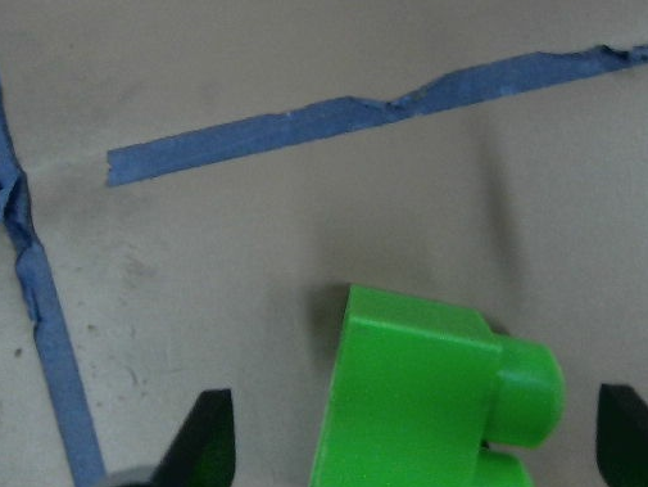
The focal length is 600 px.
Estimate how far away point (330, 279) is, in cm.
17.2
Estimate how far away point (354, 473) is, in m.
0.141
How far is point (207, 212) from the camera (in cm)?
17.1
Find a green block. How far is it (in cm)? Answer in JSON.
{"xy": [430, 384], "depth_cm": 14.0}
